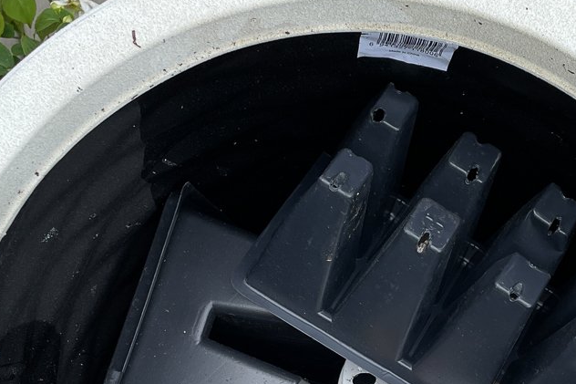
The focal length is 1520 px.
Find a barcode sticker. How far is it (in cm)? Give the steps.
Pixel: (406, 48)
Opposite edges: (360, 44), (452, 54)
Span in the image = √((452 - 360)² + (54 - 44)²) = 93 px
Actual span ≈ 5.1 cm
Distance from the camera = focal length · actual span / span in the image = 1520 · 5.1 / 93 = 83.4 cm
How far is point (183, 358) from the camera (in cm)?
88.2
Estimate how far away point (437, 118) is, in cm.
89.0
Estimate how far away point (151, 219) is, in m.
0.90
